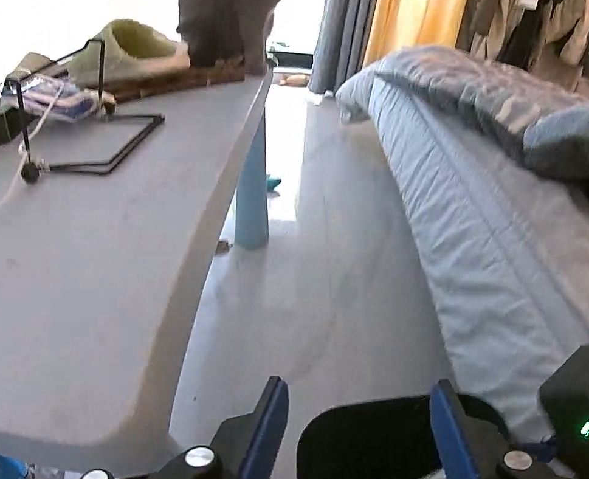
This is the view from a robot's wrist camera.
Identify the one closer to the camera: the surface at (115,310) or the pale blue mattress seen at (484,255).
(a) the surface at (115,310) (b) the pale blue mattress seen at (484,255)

(a)

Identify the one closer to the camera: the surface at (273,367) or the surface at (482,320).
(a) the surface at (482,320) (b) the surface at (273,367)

(a)

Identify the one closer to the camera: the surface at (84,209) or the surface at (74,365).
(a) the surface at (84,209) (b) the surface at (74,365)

(b)

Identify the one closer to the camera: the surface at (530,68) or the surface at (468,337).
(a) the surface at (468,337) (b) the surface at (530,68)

(a)

